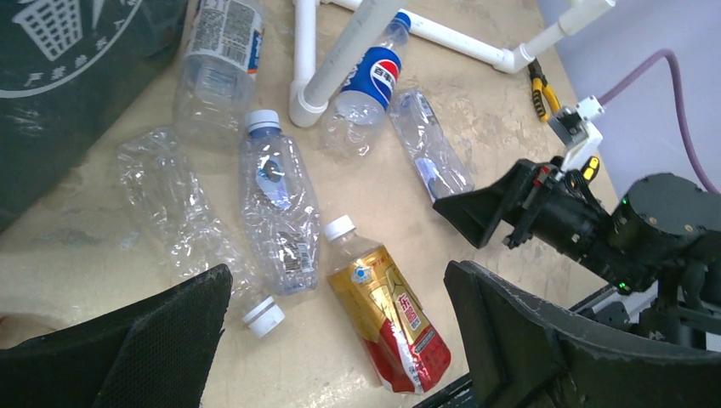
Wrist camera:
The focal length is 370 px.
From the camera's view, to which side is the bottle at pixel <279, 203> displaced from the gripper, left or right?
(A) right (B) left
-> B
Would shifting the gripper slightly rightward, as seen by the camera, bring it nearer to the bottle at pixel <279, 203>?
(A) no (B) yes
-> A
